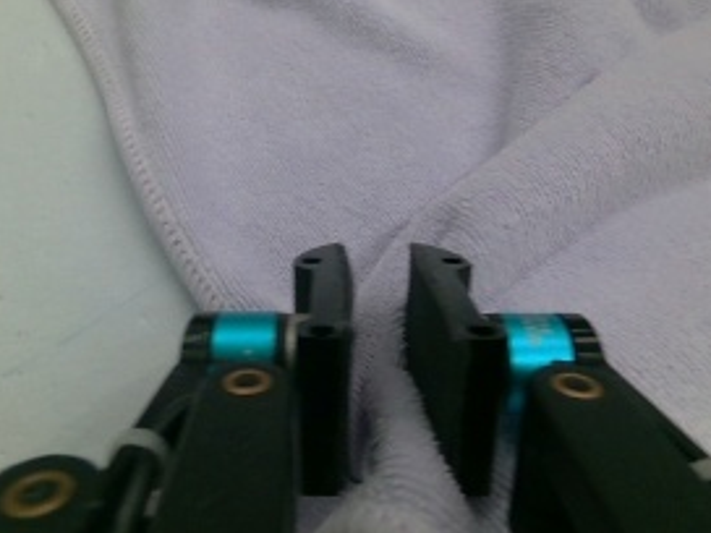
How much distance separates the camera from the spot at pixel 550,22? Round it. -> 0.18 metres or so.
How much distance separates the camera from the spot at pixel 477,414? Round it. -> 0.08 metres or so.
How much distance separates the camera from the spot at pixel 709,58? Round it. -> 0.18 metres or so.
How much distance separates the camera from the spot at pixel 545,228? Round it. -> 0.13 metres or so.
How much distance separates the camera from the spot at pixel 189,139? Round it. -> 0.15 metres or so.
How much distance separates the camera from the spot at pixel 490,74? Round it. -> 0.18 metres or so.
